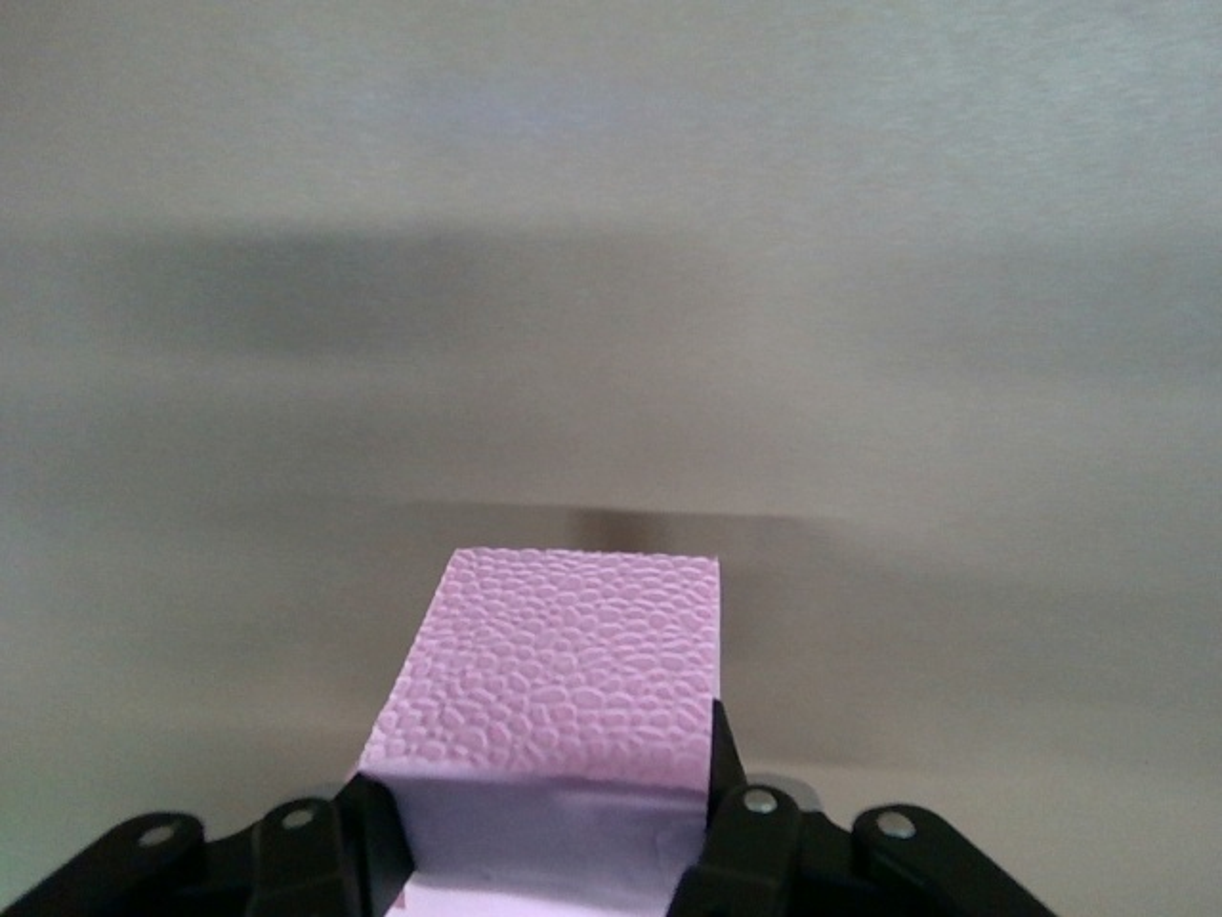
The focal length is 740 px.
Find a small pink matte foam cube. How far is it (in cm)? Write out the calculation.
Pixel: (541, 740)
Edge pixels: (388, 701), (708, 737)
Size in pixels = √((708 − 388)² + (737 − 701)²) = 322 px
True size ≈ 5.5 cm
Distance from the camera = focal length × true size / size in pixels = 740 × 5.5 / 322 = 12.6 cm
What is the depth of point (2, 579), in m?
0.238
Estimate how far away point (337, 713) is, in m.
0.242
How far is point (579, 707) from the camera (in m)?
0.124
